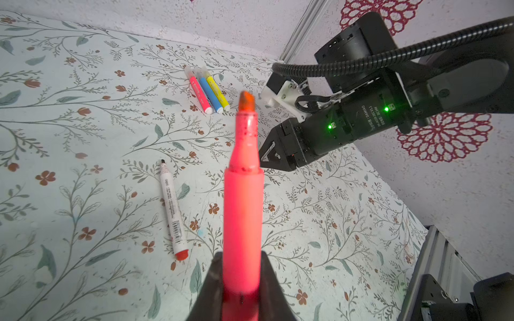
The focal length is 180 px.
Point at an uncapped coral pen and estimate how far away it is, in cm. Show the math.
Pixel: (243, 208)
Edges: (223, 205), (263, 206)
Size in the image = sqrt((263 - 223)^2 + (206 - 205)^2) = 40 px
Real size ≈ 1.5 cm
Depth = focal length * real size / size in the image = 180 * 1.5 / 40 = 6.8 cm
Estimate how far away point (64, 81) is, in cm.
27.9
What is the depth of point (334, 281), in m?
0.29
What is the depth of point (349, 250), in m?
0.34
